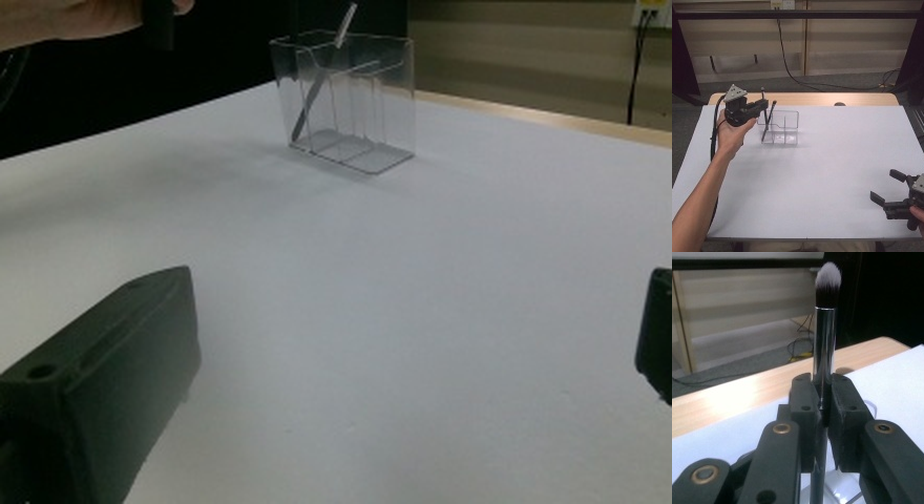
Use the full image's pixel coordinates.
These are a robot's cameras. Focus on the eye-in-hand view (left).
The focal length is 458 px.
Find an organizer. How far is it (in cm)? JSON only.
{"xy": [351, 99], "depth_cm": 36.5}
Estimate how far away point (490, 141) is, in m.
0.436
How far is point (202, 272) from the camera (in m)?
0.295
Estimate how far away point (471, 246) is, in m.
0.294
